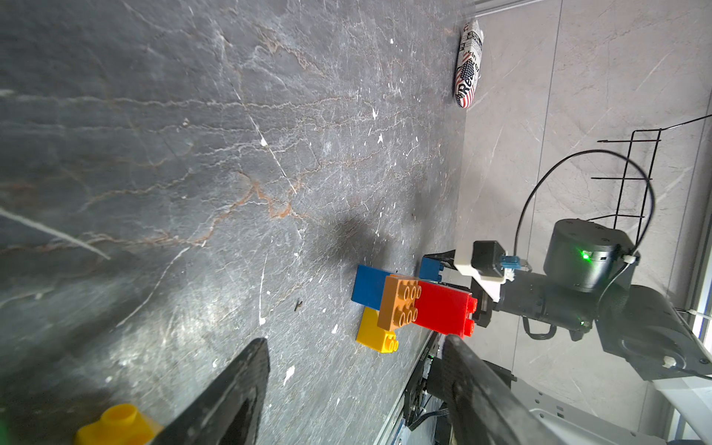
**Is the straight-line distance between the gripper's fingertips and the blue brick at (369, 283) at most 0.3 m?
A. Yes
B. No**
A

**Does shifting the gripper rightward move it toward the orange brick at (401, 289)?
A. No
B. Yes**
B

